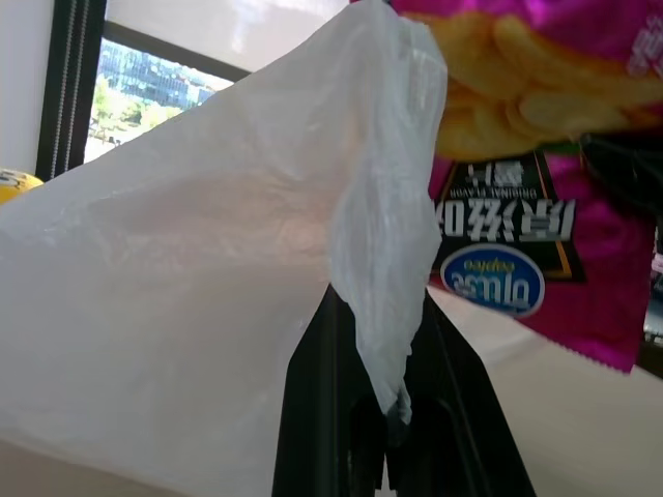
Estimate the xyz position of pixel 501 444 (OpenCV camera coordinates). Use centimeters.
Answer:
(2.3, 2.7, 5.6)

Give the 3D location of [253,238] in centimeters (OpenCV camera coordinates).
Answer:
(-2.3, -0.4, 12.2)

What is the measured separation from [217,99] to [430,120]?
0.228ft

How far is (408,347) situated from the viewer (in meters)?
0.064

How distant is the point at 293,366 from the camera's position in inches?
2.61

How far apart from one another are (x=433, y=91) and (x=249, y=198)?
0.211ft

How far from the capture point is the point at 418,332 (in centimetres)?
6.6

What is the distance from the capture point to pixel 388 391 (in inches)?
2.42

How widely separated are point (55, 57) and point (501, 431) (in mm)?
791

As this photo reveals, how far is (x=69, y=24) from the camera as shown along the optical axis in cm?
64.0

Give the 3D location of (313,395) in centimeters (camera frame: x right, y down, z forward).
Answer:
(-0.3, 2.1, 5.9)

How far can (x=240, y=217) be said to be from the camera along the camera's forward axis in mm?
122

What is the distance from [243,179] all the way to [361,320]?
0.223ft

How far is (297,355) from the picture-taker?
0.067 m

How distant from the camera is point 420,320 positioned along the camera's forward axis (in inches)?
2.63

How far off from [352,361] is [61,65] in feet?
2.554

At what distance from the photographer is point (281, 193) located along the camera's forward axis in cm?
11.8

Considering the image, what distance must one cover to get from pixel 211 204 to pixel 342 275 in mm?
66

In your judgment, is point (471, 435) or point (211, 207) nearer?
point (471, 435)
